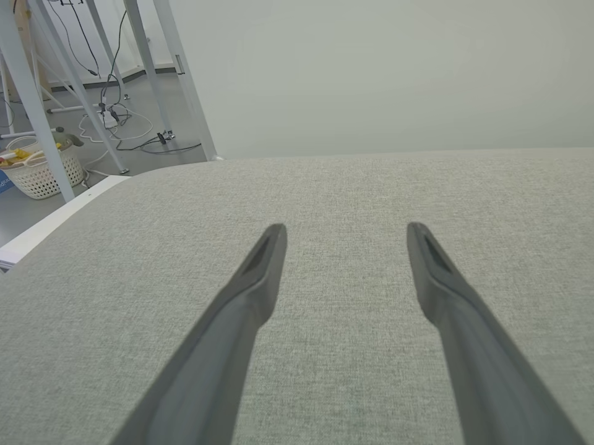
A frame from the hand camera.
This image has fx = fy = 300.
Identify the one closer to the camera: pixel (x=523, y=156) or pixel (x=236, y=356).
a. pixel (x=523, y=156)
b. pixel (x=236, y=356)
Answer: b
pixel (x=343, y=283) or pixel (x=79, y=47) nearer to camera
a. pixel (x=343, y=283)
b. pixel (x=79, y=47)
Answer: a
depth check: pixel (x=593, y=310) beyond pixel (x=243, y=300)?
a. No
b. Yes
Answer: b
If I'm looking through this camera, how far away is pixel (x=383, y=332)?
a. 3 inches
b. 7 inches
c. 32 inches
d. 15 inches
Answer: b
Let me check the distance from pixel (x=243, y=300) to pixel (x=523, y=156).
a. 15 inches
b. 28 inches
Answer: a
